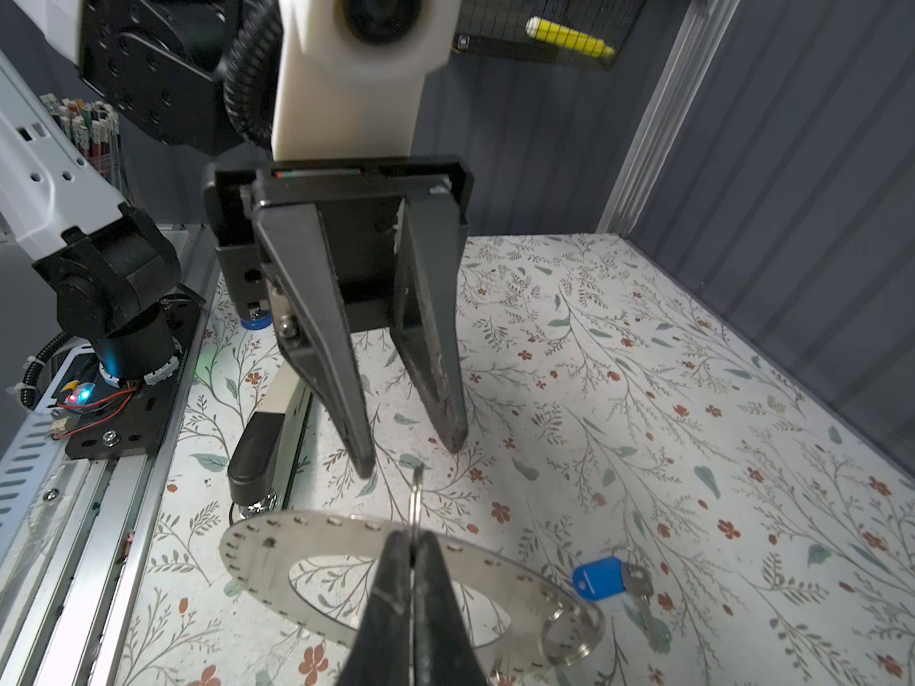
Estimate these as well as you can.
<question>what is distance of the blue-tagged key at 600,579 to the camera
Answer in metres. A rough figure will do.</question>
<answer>~0.29 m.</answer>
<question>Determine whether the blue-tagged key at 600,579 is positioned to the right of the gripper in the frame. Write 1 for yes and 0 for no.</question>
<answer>1</answer>
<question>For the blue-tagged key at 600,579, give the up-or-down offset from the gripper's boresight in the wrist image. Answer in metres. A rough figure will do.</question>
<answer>Down 0.20 m.</answer>
